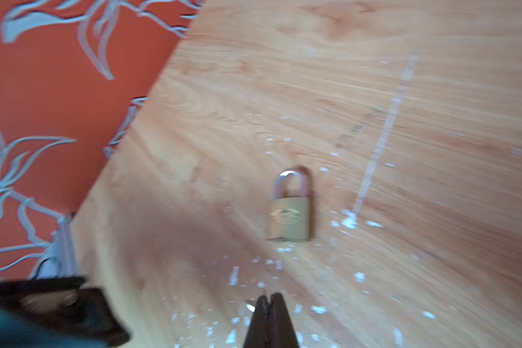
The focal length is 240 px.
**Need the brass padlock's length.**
7.4 centimetres

